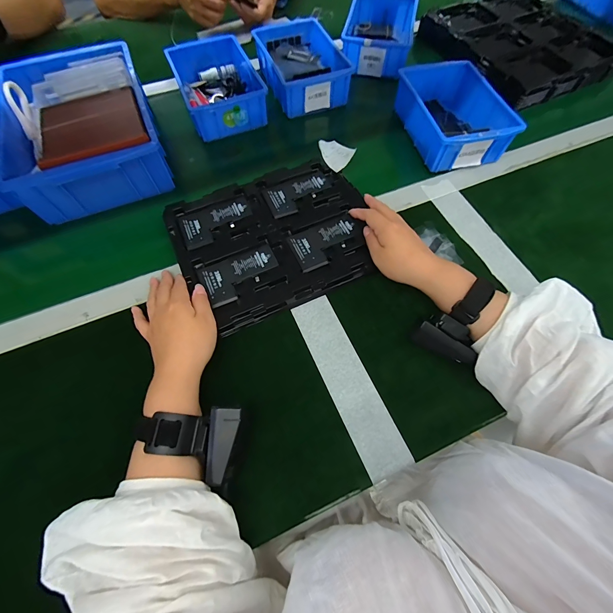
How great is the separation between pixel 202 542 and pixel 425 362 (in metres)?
0.273

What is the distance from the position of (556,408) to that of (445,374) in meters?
0.104

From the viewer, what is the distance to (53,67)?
501 mm

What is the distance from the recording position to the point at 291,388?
33.2cm

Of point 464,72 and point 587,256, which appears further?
point 464,72

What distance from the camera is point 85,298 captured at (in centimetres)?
38.2

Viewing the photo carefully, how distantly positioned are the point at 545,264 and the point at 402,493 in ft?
1.216

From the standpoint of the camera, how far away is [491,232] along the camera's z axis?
43.4 centimetres

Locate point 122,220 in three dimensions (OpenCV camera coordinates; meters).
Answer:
(-0.325, -0.153, 0.524)

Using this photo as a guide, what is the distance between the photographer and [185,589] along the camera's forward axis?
222 millimetres

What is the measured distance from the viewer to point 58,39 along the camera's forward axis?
689 millimetres

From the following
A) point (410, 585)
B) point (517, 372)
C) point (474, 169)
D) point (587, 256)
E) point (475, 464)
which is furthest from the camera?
point (474, 169)

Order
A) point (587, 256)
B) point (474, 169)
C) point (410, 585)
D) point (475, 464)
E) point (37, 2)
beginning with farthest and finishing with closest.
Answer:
point (37, 2), point (474, 169), point (587, 256), point (475, 464), point (410, 585)

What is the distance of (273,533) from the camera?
0.924ft

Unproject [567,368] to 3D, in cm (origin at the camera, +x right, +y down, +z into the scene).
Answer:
(25.0, 6.0, 28.3)

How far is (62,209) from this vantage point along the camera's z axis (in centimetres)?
43.1

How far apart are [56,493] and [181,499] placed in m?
0.167

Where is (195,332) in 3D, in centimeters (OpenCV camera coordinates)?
(-11.9, 2.8, 31.9)

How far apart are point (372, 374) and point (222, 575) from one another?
228 mm

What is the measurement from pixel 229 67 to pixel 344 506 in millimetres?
770

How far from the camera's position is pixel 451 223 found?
17.43 inches

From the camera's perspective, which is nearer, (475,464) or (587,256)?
(475,464)

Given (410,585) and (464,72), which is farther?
(464,72)
